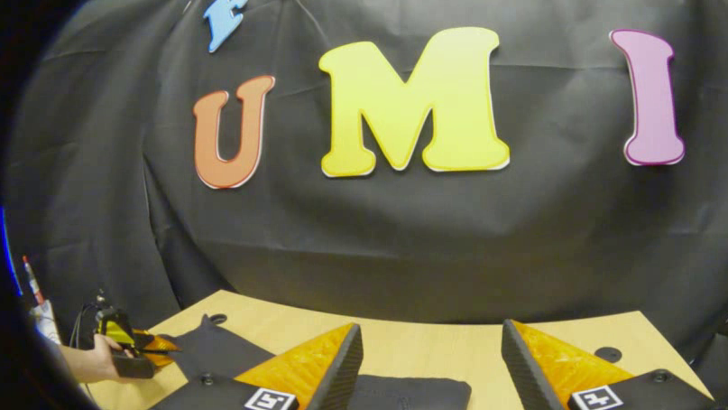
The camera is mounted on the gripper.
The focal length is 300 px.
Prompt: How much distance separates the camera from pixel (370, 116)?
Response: About 558 millimeters.

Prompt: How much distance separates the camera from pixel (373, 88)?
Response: About 546 millimeters.

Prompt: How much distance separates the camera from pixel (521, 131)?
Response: About 440 millimeters.

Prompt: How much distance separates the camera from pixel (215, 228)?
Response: About 807 millimeters.

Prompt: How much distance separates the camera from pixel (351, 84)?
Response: About 566 millimeters.

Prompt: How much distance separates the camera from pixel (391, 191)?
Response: About 571 millimeters.

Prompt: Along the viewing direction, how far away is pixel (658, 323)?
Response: About 332 millimeters.

